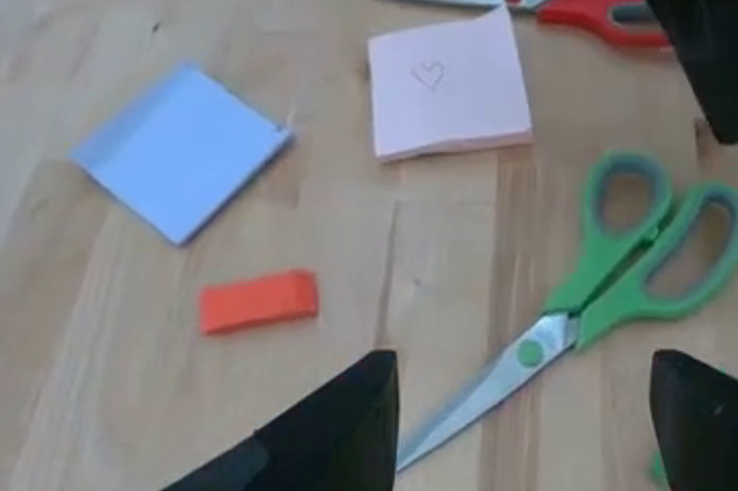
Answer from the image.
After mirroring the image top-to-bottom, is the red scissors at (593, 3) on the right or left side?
right
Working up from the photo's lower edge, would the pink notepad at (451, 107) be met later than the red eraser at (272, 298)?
yes
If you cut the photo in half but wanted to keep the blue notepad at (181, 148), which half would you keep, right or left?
left
